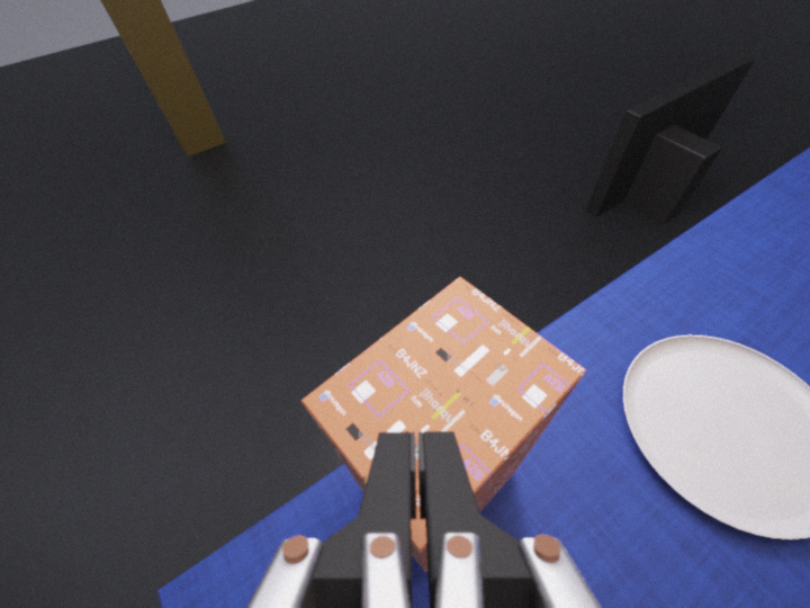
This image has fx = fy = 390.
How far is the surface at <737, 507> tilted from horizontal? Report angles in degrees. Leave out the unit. 0
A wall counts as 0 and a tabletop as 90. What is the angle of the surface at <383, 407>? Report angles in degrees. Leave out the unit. 90
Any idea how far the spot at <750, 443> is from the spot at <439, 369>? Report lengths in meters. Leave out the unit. 0.316
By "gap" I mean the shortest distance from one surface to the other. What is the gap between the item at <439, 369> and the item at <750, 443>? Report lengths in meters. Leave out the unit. 0.102
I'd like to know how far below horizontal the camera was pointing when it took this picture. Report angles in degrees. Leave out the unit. 54
